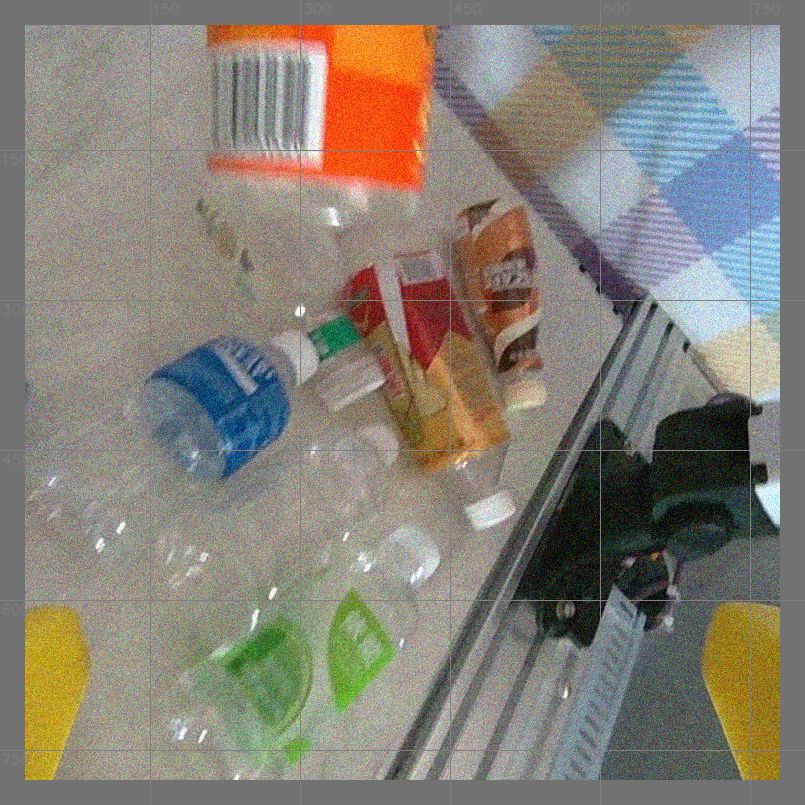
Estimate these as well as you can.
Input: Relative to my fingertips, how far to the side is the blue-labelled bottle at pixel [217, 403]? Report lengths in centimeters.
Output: 8.0 centimetres left.
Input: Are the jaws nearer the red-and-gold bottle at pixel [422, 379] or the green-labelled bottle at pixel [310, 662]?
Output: The green-labelled bottle.
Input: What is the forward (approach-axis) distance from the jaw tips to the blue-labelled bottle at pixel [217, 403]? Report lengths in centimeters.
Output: 19.1 centimetres.
